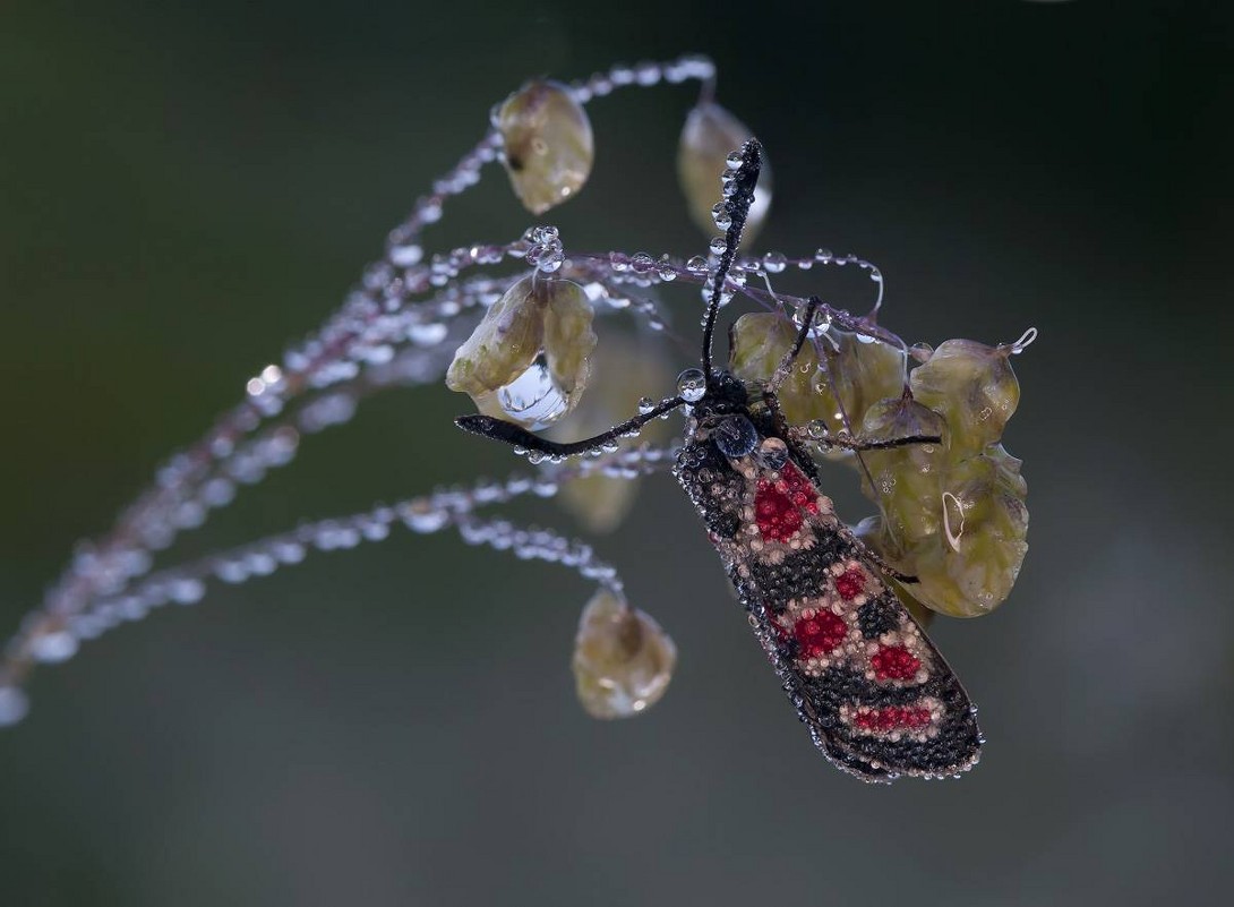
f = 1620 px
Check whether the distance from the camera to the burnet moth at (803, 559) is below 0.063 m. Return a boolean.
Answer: True
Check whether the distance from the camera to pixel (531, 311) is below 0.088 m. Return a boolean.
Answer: True
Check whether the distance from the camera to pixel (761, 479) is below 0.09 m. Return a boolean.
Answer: True
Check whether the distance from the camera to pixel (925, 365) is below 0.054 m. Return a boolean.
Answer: True
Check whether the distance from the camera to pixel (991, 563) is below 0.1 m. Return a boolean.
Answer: True
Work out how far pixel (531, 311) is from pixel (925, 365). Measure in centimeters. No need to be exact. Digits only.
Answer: 1
